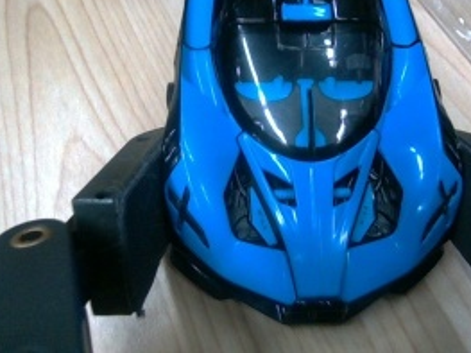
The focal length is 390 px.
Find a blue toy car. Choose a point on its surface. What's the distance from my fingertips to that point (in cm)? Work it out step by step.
Where the fingertips would meet: pixel (298, 160), depth: about 11.2 cm
Blue toy car: pixel (312, 162), depth: about 7.4 cm
Ahead = object depth - fingertip depth = 7.4 - 11.2 = -3.8 cm
Right of the fingertips: about 0.0 cm
Down from the fingertips: about -0.2 cm
Straight-line distance = sqrt(ahead^2 + right^2 + down^2) = sqrt((-3.8)^2 + 0.0^2 + (-0.2)^2) = 3.8 cm
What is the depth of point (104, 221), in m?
0.063
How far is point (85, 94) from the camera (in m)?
0.121
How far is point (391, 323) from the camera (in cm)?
9.2
